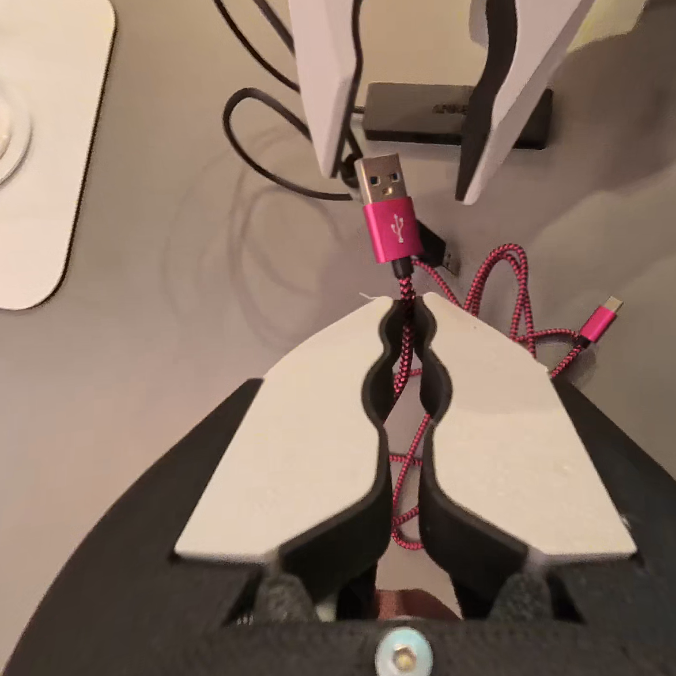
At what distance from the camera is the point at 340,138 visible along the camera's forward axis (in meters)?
0.117

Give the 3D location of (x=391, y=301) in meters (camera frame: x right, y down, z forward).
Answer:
(0.015, -0.010, 0.121)

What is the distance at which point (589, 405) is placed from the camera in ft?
0.265

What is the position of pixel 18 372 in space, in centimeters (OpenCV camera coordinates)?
(-19.8, 2.2, 33.3)

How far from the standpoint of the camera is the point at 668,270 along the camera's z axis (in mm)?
226

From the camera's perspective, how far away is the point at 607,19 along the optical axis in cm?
25.0

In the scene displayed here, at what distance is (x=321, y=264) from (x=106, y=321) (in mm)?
144

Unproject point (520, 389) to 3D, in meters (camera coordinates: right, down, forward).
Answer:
(0.037, 0.010, 0.086)

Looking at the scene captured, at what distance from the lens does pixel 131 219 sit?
32.4cm

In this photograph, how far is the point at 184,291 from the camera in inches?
12.09

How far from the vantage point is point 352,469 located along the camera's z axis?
0.248 ft

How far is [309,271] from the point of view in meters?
0.285

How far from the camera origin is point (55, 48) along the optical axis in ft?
1.159
